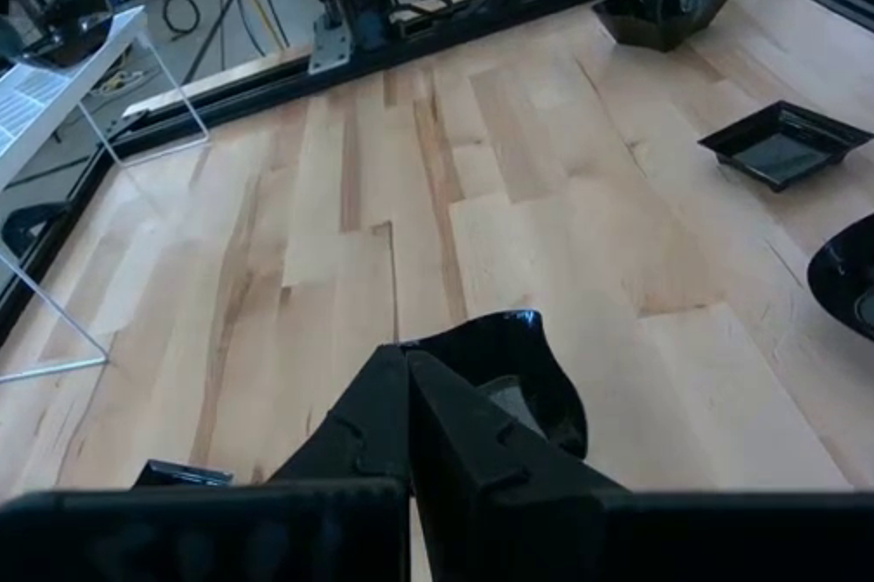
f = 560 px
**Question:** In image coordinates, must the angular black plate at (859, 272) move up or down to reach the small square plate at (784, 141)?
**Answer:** up

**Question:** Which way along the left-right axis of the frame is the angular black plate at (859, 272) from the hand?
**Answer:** right

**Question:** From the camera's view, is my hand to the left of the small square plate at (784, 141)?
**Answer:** yes

